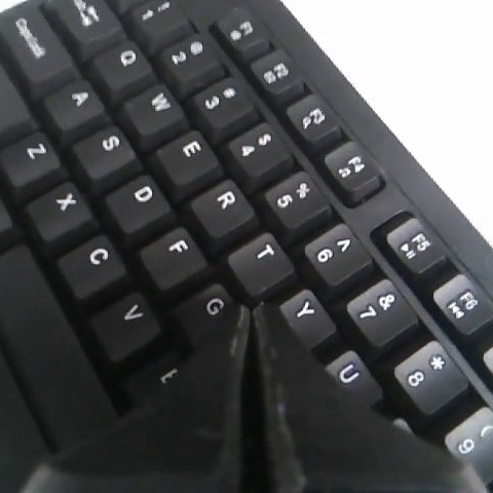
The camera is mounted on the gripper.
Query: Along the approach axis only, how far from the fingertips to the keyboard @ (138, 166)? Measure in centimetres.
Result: 4.1 centimetres
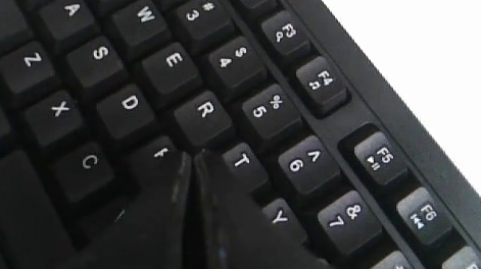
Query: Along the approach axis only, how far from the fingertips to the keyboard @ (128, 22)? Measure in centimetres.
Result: 5.7 centimetres
